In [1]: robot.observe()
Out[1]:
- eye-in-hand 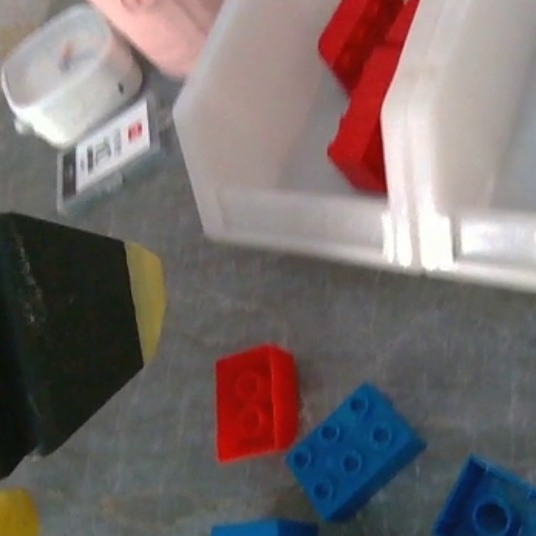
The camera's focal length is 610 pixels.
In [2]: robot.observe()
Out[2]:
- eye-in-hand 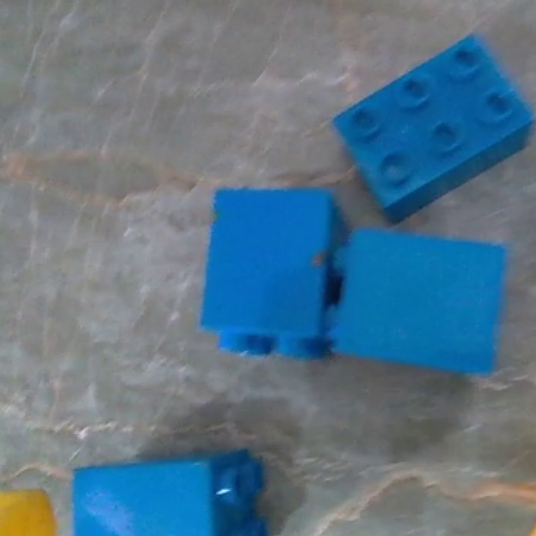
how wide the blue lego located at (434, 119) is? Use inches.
1.3
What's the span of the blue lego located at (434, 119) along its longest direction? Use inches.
1.9
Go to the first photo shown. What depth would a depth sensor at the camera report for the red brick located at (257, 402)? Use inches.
10.6
